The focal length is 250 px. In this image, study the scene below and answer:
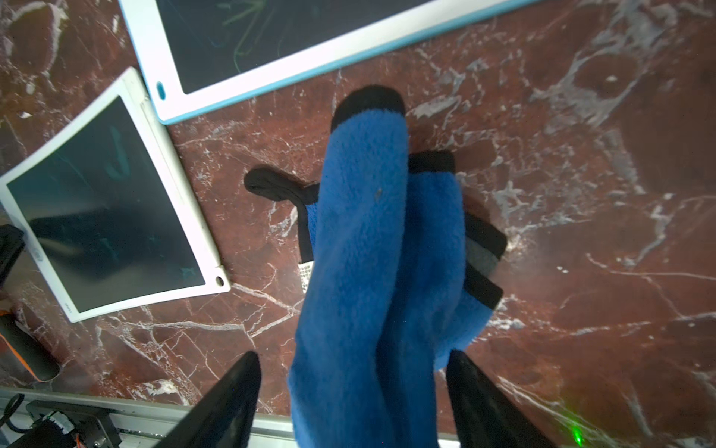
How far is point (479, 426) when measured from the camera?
76 mm

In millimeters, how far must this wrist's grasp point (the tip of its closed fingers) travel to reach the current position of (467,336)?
61

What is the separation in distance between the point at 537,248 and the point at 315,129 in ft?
0.441

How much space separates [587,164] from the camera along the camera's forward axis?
11.4 cm

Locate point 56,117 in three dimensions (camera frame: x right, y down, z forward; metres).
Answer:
(-0.249, -0.080, 0.211)

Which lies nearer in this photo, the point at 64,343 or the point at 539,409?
the point at 539,409

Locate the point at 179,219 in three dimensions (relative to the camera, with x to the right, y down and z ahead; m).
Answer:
(-0.134, -0.001, 0.195)

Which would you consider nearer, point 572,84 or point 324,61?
point 572,84

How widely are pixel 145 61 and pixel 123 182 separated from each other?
3.62 inches

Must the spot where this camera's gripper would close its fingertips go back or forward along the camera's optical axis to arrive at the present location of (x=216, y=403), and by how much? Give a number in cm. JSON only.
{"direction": "back", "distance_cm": 2.7}

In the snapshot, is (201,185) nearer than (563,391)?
No

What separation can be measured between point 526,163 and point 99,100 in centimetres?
28.4

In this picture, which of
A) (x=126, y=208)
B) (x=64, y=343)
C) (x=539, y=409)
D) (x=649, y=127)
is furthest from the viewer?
(x=64, y=343)

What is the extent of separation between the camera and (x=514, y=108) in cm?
11.7

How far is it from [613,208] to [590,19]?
0.076 metres

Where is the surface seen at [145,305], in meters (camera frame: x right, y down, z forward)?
(-0.201, 0.078, 0.245)

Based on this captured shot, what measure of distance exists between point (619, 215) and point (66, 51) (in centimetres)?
36.5

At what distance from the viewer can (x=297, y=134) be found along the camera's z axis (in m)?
0.152

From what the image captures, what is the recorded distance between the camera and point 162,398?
0.929 feet

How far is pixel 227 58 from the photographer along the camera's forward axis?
14.7 centimetres

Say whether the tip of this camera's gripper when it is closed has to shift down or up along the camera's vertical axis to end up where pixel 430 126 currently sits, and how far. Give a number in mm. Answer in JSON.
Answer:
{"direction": "up", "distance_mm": 96}

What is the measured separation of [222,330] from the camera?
0.724 feet

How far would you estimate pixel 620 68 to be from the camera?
0.103 metres

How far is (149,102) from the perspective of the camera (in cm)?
17.3

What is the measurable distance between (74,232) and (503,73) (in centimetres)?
36.6

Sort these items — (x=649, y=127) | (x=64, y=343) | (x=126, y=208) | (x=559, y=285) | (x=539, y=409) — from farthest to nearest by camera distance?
1. (x=64, y=343)
2. (x=126, y=208)
3. (x=539, y=409)
4. (x=559, y=285)
5. (x=649, y=127)

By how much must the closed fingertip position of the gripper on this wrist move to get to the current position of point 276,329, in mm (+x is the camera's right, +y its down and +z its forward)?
(-61, 31, 106)
